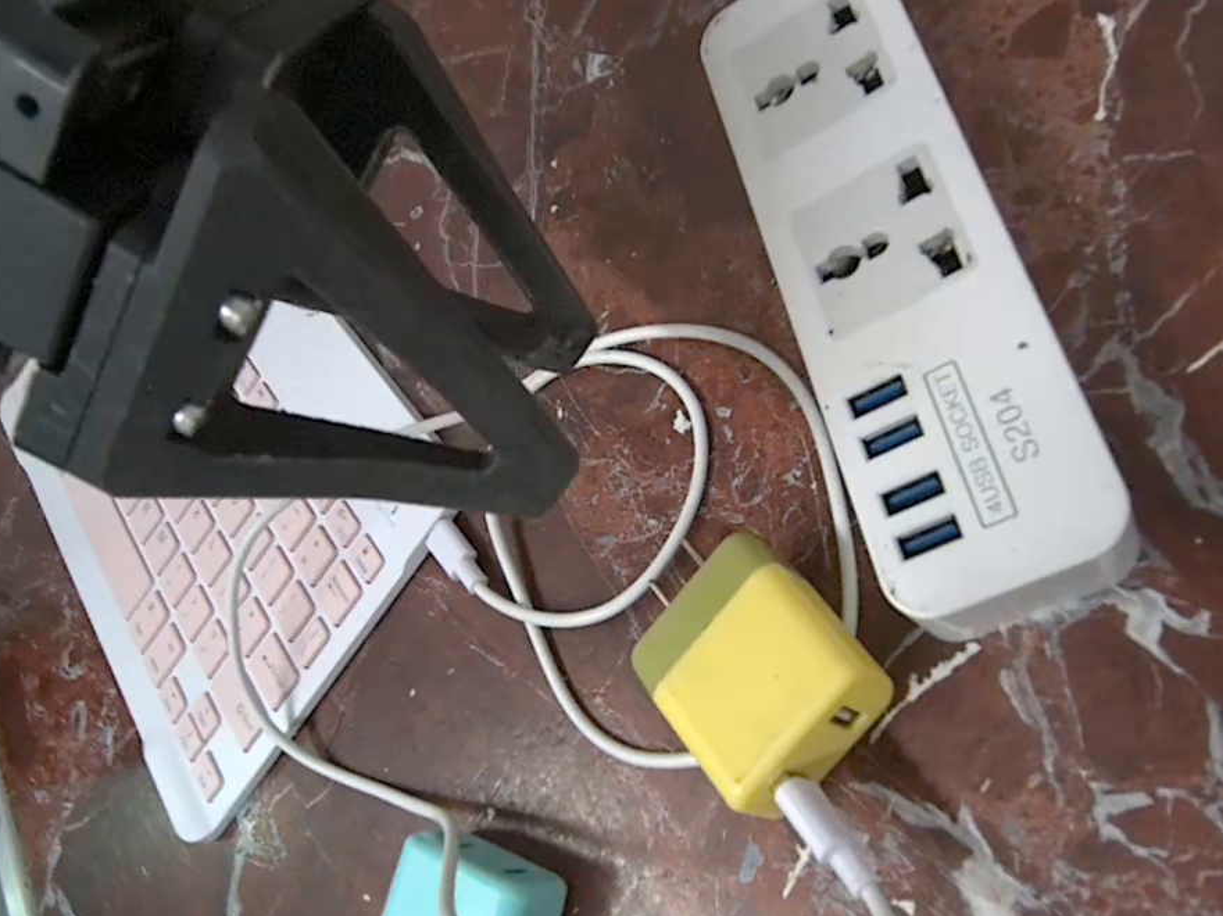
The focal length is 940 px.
**If the yellow charger and the white power strip were packed in a box in reverse order from how the photo shows them, which side would the white power strip be on, left or right?
(A) left (B) right**
A

**If the camera pans steadily, which direction, left or right, makes the white power strip drop out of view soonest?
(A) left (B) right**
A

